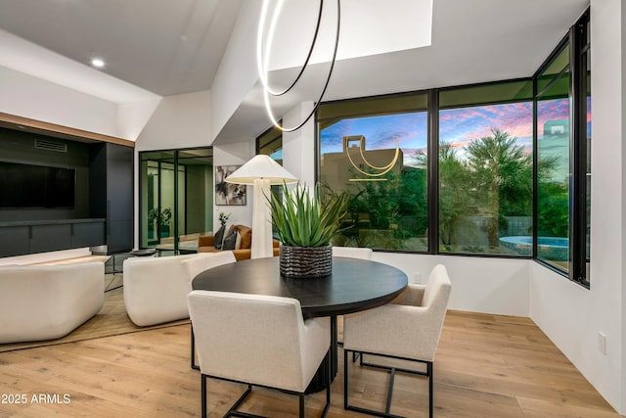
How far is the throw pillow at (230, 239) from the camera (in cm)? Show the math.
Opposite edges: (233, 228), (230, 250)
Physical size ≈ 33.4 cm
Apparent size = sqrt((233 - 230)^2 + (250 - 228)^2) = 22 px
Focal length ≈ 320 px
Depth = focal length * physical size / apparent size = 320 * 33.4 / 22 = 485.8 cm
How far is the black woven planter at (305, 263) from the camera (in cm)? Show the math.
Opposite edges: (279, 261), (332, 261)
Physical size ≈ 32.2 cm
Apparent size = 332 - 279 = 53 px
Depth = focal length * physical size / apparent size = 320 * 32.2 / 53 = 194.4 cm
